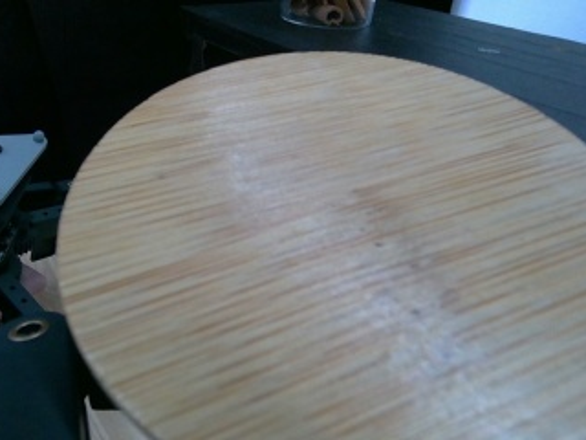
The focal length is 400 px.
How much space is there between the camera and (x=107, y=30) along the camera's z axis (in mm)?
1083

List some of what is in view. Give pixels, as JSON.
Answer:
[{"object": "lid", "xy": [354, 248]}]

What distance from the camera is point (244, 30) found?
0.24 metres

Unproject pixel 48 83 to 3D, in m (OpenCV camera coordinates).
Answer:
(-0.671, -0.374, 1.052)

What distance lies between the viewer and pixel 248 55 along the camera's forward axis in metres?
0.24

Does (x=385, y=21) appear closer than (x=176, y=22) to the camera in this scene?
Yes

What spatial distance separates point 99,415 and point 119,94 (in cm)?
114.6

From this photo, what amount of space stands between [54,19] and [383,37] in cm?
107.6

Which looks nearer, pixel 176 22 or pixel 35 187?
pixel 35 187

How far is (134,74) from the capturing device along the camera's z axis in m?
1.20

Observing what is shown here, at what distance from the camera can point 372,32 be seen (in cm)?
26.2

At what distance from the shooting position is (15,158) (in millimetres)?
203

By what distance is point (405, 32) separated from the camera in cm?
27.3

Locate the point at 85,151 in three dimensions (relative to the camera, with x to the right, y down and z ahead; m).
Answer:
(-0.654, -0.216, 1.215)

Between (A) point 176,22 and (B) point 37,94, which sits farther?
(A) point 176,22

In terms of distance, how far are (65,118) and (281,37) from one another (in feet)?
3.69

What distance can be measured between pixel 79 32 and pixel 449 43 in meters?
1.11

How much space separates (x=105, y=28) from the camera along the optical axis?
107.9cm
